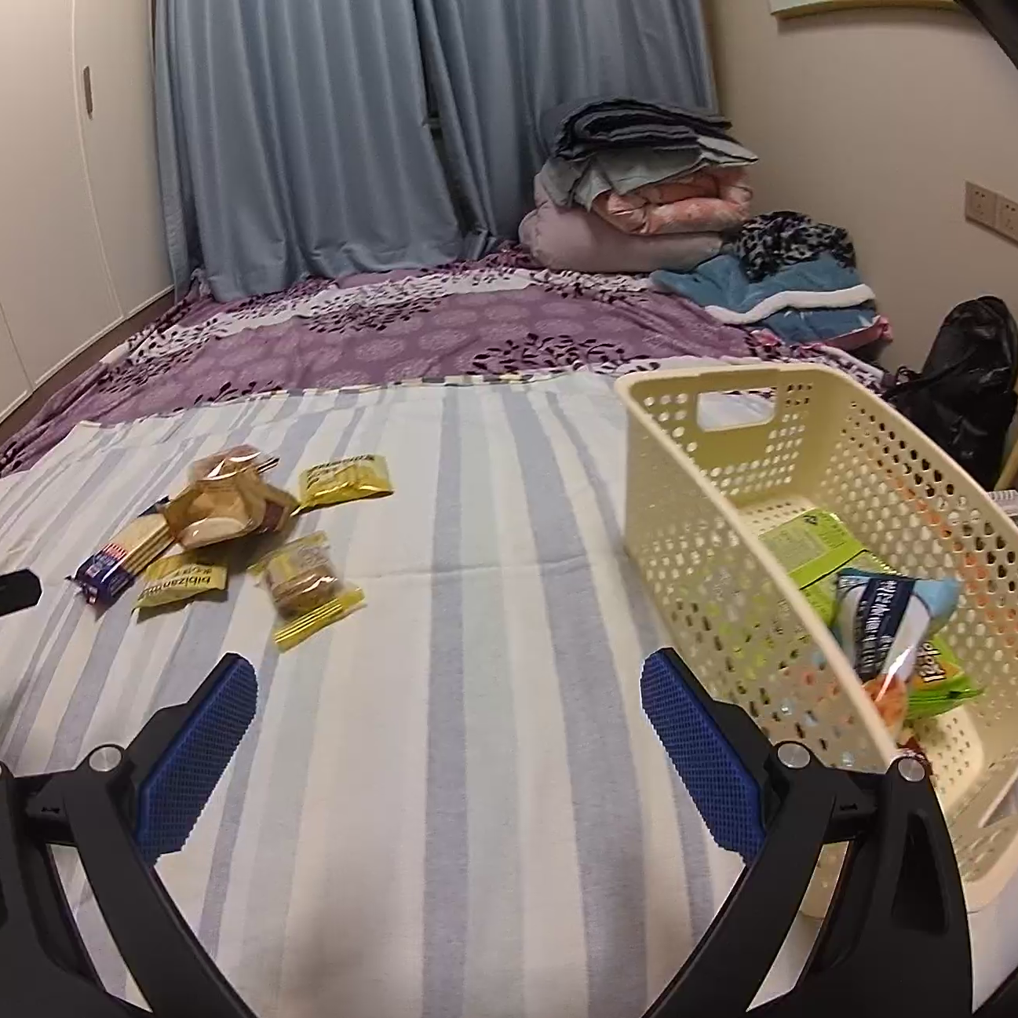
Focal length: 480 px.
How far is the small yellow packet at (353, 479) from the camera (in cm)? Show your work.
True size ≈ 7.1 cm
Endpoints: (300, 489), (387, 473)
Size in the image = √((387 - 300)² + (489 - 473)²) = 88 px
Distance = focal length · true size / size in the image = 480 · 7.1 / 88 = 38.7 cm
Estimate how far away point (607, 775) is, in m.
0.181
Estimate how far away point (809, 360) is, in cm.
72.6
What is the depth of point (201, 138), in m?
1.016
